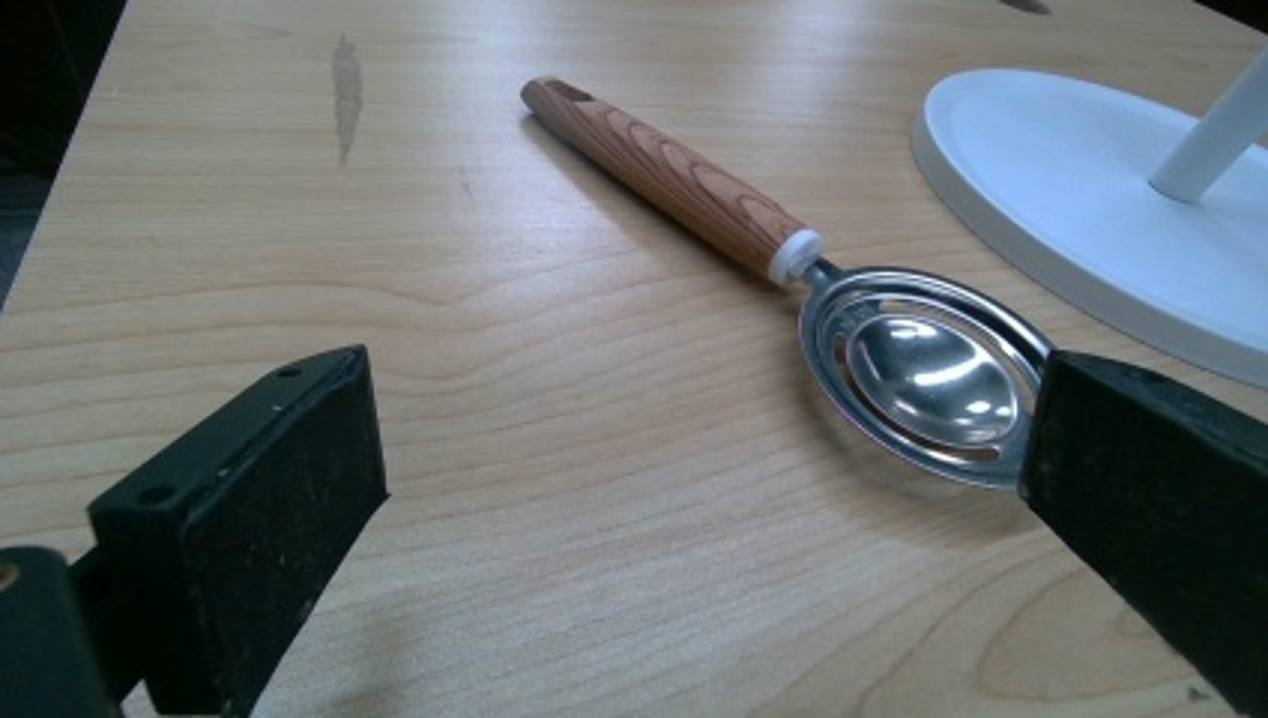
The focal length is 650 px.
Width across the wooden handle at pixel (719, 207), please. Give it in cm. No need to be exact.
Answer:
2 cm
